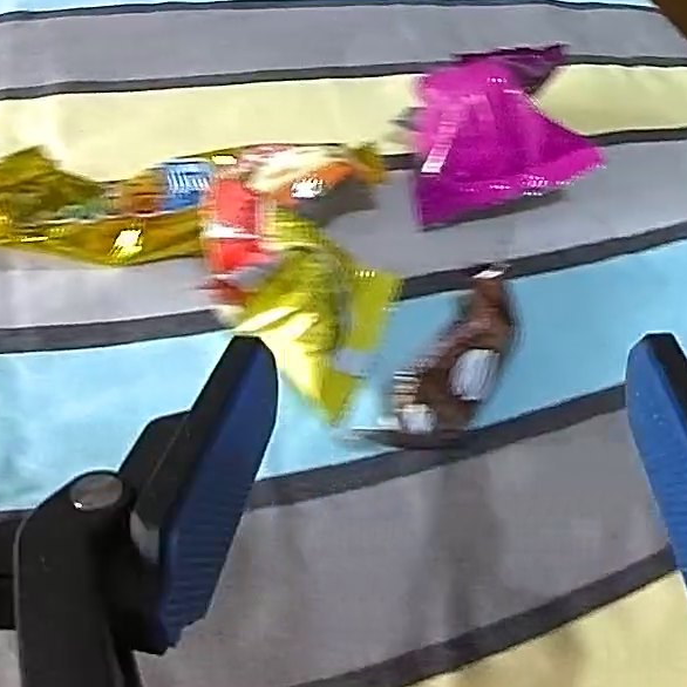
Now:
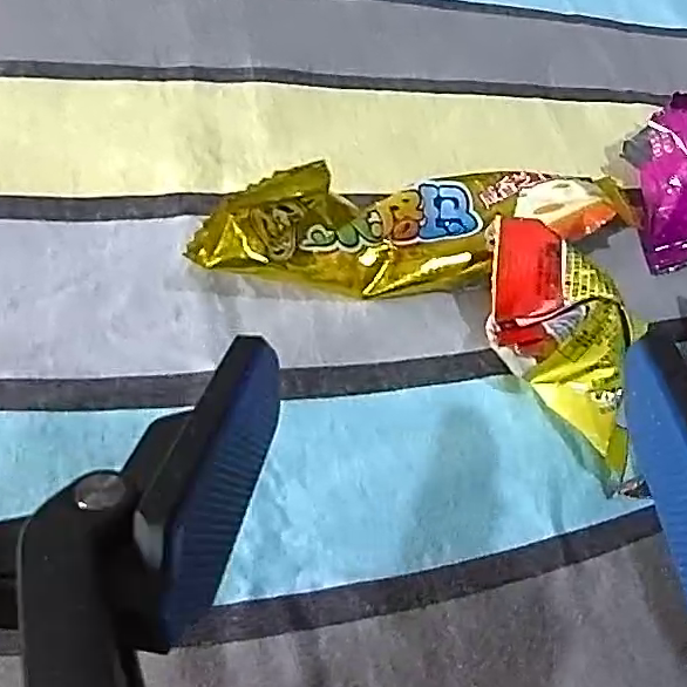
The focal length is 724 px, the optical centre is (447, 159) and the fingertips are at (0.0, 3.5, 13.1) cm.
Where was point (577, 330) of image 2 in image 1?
[275, 280]
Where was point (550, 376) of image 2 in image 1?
[256, 324]
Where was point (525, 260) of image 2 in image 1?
[229, 221]
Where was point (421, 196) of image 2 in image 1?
[165, 173]
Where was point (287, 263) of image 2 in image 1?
[36, 238]
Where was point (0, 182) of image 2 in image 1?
out of view
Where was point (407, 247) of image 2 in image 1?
[151, 219]
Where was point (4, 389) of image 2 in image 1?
out of view
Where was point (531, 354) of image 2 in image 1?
[242, 305]
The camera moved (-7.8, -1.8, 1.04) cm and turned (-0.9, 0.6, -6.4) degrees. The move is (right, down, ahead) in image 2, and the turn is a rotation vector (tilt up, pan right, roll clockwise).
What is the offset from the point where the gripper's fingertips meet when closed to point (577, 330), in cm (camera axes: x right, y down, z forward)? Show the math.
Same point in image 1: (275, 280)
Lens distortion: small
With the camera's turn undone = (275, 280) rotated by (0.9, -0.6, 6.4) degrees = (256, 248)
Disparity in x = 256 - 577 = -321 px
Pixels from centre = 256 - 447 = -191 px
Depth = (focal length * move right - pixels from centre * move ahead) / disparity = (724 * (-7.8) - (-191) * 1.04) / (-321) = (-5647.2 - (-198.64)) / (-321) = -5448.56 / (-321) = 17.0 cm
Right of the camera = (x - centre x) * depth / focal length = (577 - 447) * 17.0 / 724 = 3.1 cm
Down from the camera = (y - centre y) * depth / focal length = (330 - 159) * 17.0 / 724 = 4.0 cm
Offset = (right, down, depth) - fingertips = (3.1, 4.0, 17.0) - (0.0, 3.5, 13.1) = (3.1, 0.5, 3.9) cm
Between the fingers? no
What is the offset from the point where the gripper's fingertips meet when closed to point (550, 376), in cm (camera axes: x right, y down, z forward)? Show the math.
Same point in image 1: (256, 324)
Lens distortion: small
With the camera's turn undone = (256, 324) rotated by (0.9, -0.6, 6.4) degrees = (232, 290)
Disparity in x = 232 - 550 = -318 px
Pixels from centre = 232 - 447 = -215 px
Depth = (focal length * move right - pixels from centre * move ahead) / disparity = (724 * (-7.8) - (-215) * 1.04) / (-318) = (-5647.2 - (-223.6)) / (-318) = -5423.6 / (-318) = 17.1 cm
Right of the camera ≈ 2.5 cm
Down from the camera ≈ 5.3 cm
Offset = (right, down, depth) - fingertips = (2.5, 5.3, 17.1) - (0.0, 3.5, 13.1) = (2.5, 1.8, 4.0) cm
Between the fingers? no
